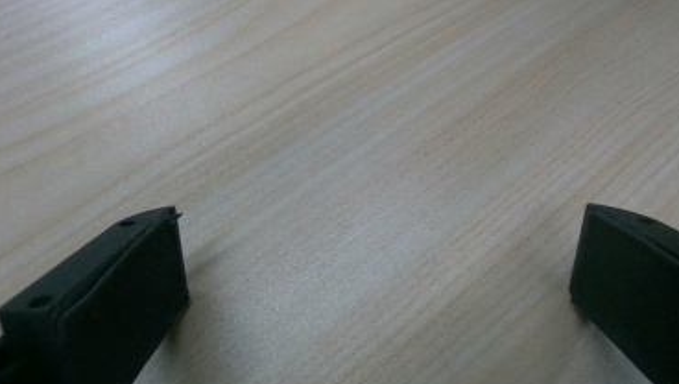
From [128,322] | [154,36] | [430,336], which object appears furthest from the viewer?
[154,36]

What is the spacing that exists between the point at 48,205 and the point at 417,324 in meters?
0.10

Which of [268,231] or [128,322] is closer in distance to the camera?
[128,322]

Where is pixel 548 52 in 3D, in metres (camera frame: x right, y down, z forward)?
(0.071, -0.047, 0.134)

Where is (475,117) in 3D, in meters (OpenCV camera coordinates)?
(0.042, -0.023, 0.122)

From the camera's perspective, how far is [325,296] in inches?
3.86

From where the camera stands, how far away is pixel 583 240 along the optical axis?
0.08 metres

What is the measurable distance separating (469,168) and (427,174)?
1.3cm

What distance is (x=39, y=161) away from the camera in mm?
115

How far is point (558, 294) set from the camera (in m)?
0.10

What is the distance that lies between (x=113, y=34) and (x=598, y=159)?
0.531ft

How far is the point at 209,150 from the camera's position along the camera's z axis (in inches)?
4.60

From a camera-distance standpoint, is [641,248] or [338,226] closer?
[641,248]

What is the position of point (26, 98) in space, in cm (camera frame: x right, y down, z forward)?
(-9.8, -2.9, 12.5)

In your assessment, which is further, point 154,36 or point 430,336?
point 154,36

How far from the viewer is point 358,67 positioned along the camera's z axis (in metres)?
0.13

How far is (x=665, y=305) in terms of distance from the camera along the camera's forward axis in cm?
6.3

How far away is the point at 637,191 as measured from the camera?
110 millimetres

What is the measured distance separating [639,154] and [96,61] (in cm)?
17.3

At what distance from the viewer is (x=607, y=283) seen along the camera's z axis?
0.245ft

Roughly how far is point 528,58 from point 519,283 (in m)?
0.08

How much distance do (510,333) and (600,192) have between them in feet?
0.16

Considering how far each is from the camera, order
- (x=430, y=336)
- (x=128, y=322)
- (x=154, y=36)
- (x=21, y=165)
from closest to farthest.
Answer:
(x=128, y=322)
(x=430, y=336)
(x=21, y=165)
(x=154, y=36)
